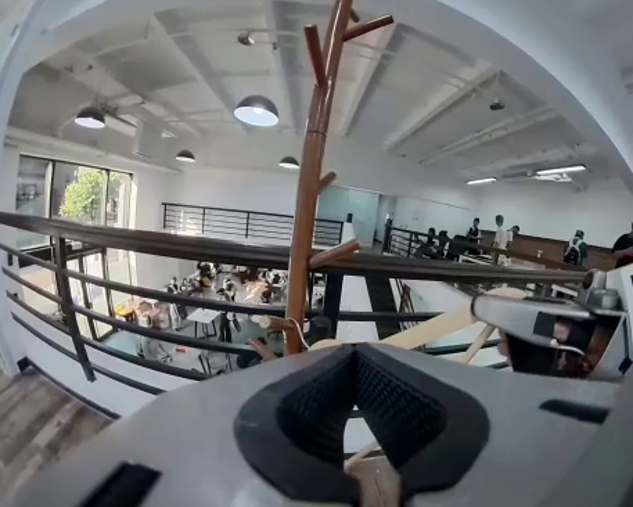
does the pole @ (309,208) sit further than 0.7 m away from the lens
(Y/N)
N
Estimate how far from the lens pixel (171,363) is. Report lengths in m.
3.7 m
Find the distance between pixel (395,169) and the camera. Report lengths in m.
5.7 m
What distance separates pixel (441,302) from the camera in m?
3.7 m
